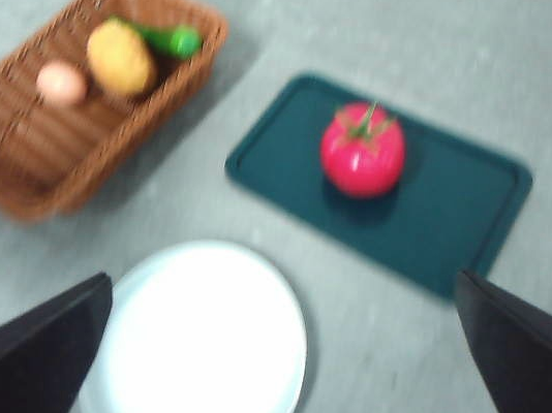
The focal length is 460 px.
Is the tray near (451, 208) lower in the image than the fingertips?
No.
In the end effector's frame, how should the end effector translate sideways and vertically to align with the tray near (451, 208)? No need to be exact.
0.16 m right, 0.11 m down.
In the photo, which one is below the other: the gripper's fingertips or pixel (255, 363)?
Pixel (255, 363).
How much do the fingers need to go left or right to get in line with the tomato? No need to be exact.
0.07 m right.
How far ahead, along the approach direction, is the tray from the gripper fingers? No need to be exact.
0.29 m.
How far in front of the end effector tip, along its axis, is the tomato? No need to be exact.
0.28 m.
